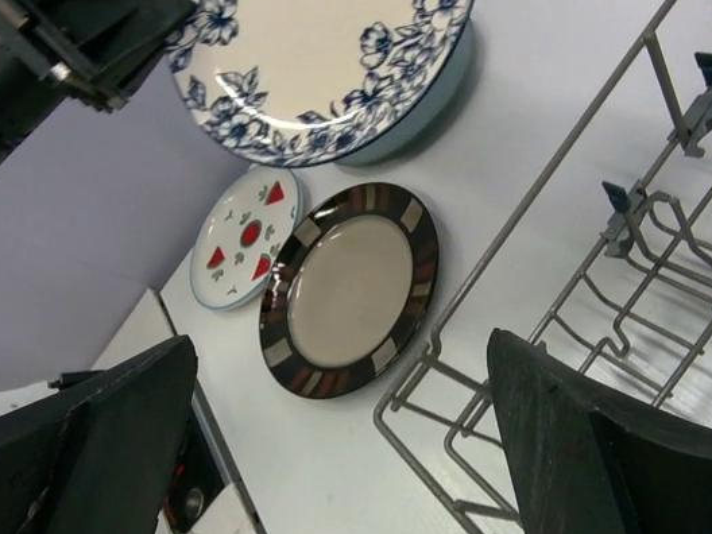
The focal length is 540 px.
- nearer item, pixel (366, 167) vs pixel (351, 58): Pixel (351, 58).
- line length pixel (174, 318) to pixel (366, 167): 351 millimetres.
- pixel (362, 185) vs pixel (627, 162) nearer: Pixel (627, 162).
- pixel (174, 318) depth estimate: 740 millimetres.
- pixel (128, 189) z distance from camera: 735 millimetres.
- depth at pixel (434, 240): 460 millimetres.
- 3D distance between pixel (128, 189) and pixel (362, 185): 368 millimetres.
